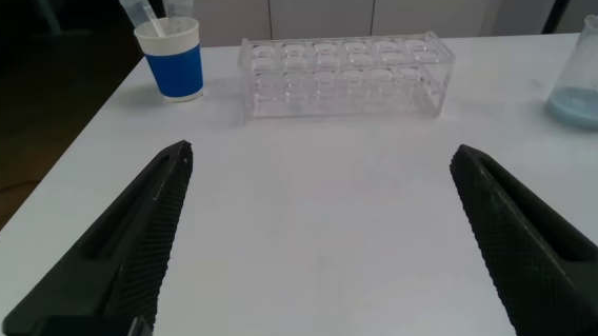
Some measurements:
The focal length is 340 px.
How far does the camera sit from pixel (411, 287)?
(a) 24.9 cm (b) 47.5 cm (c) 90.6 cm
a

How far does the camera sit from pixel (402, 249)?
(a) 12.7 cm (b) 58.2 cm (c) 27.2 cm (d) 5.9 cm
c

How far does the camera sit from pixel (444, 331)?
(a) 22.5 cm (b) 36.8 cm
a

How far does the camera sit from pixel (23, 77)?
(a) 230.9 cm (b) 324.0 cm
a

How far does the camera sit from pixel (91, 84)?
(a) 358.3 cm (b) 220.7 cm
b

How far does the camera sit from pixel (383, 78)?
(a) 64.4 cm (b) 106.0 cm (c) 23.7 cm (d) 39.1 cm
d

